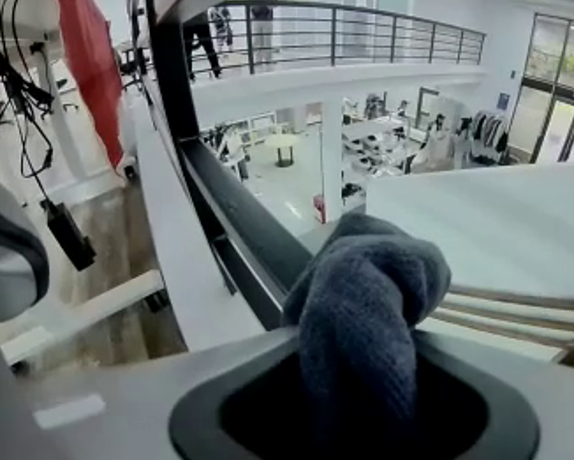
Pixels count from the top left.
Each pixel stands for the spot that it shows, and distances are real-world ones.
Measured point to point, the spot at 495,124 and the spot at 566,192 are 639 centimeters apart.
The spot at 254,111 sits 302 centimeters from the camera.
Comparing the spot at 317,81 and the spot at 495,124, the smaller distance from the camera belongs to the spot at 317,81.
